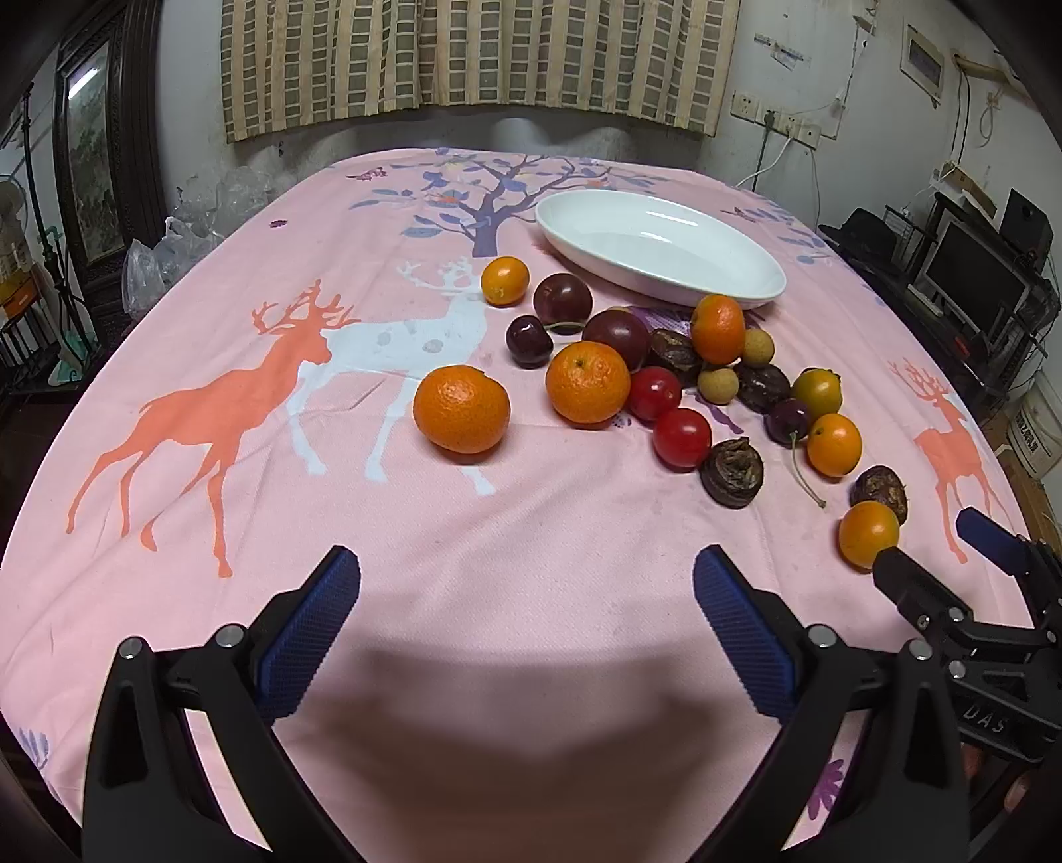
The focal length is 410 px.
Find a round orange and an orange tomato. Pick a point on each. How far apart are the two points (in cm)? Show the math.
Round orange: at (458, 409), depth ≈ 17.5 cm
Orange tomato: at (835, 445), depth ≈ 18.7 cm
Offset in the image plane ≈ 20.8 cm
Depth offset = 18.7 − 17.5 = 1.2 cm
Straight-line distance = √(offset in the image plane² + depth offset²) = √(20.8² + 1.2²) = 20.8 cm
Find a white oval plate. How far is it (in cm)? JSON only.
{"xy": [654, 247], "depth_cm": 38.5}
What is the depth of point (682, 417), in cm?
19.1
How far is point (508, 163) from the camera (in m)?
0.56
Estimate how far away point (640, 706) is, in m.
0.12
